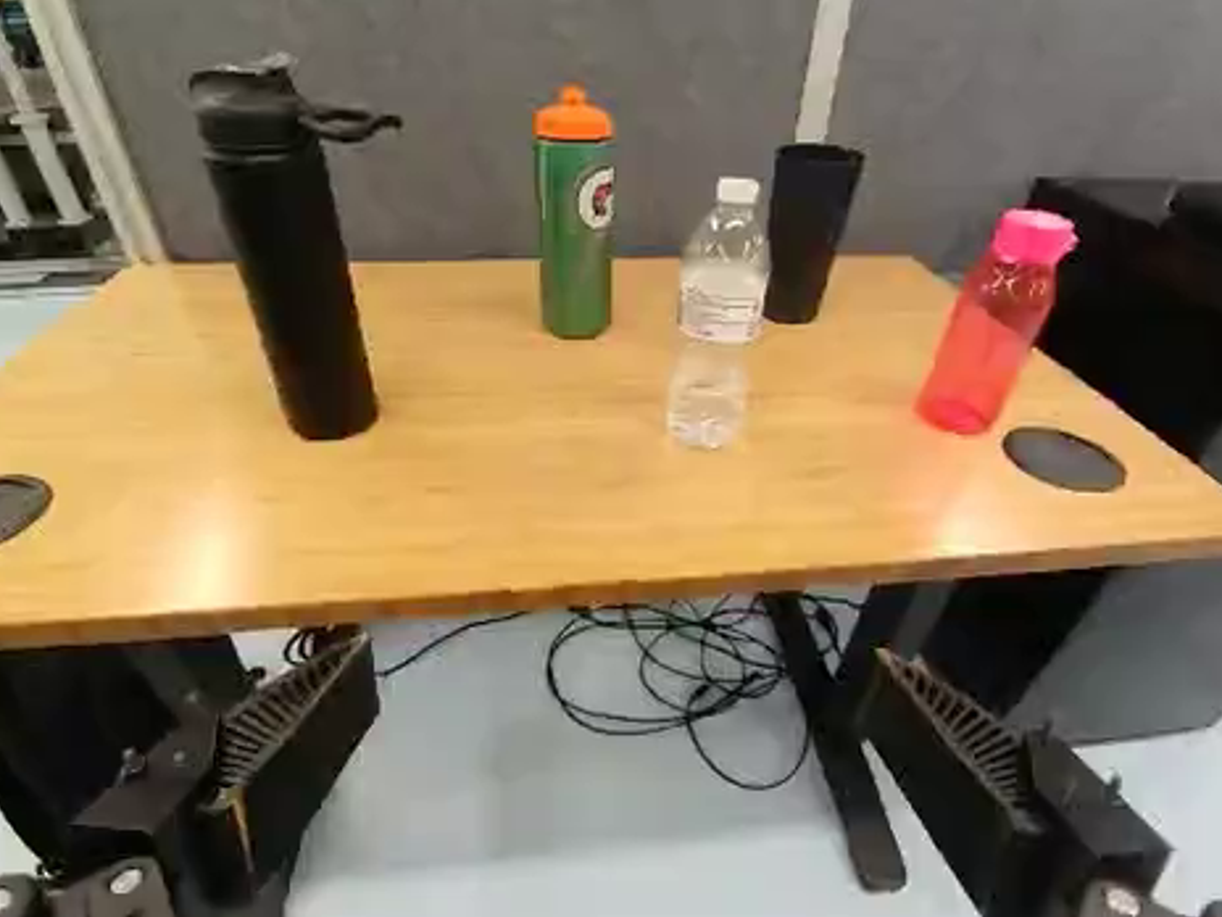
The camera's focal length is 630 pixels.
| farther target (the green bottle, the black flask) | the green bottle |
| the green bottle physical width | 7.4 cm |
